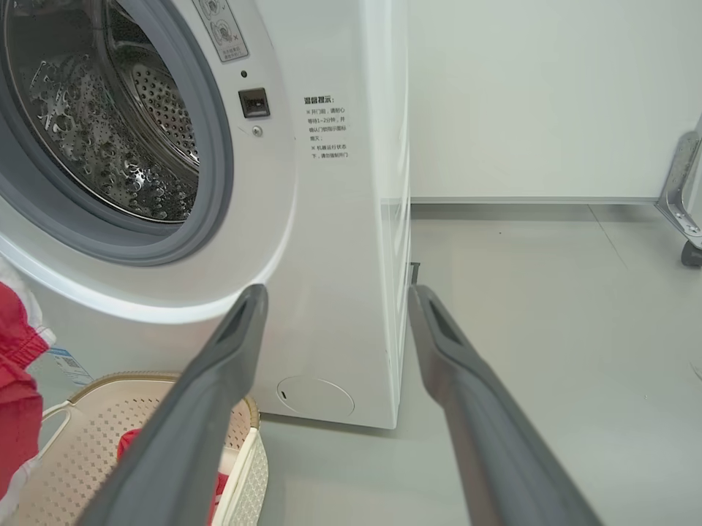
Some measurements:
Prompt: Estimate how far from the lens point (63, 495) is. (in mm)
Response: Around 401 millimeters.

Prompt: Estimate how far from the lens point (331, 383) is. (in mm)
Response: Around 457 millimeters.

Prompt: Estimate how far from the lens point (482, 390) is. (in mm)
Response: Around 82 millimeters.

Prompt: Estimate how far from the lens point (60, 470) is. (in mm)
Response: Around 406 millimeters.

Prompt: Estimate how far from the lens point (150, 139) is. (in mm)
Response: Around 724 millimeters.

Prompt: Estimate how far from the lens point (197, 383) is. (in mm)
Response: Around 73 millimeters.

